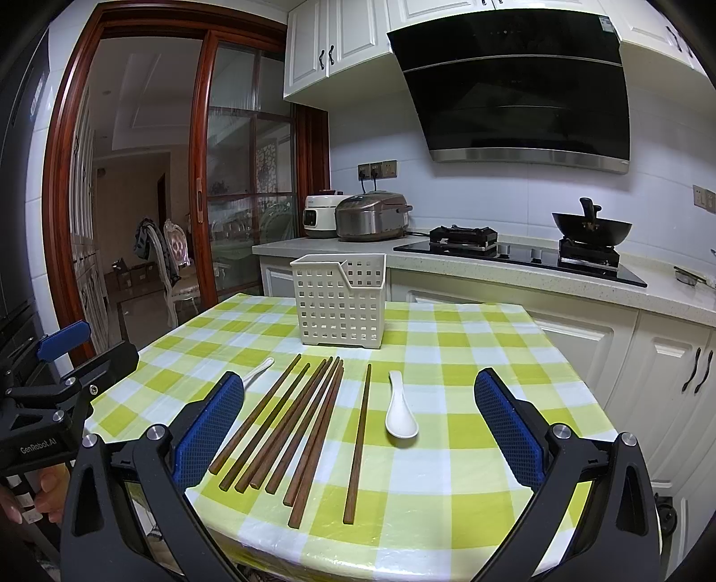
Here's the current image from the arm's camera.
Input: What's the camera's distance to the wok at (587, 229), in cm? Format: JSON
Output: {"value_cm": 58.0}
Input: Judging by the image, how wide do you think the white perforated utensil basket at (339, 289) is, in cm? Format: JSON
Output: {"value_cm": 14.7}
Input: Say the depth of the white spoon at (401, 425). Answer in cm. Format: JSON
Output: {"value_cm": 27.0}
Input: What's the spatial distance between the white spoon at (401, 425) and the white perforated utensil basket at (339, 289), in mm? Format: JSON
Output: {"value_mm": 236}
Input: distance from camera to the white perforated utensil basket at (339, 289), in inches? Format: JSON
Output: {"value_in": 17.2}
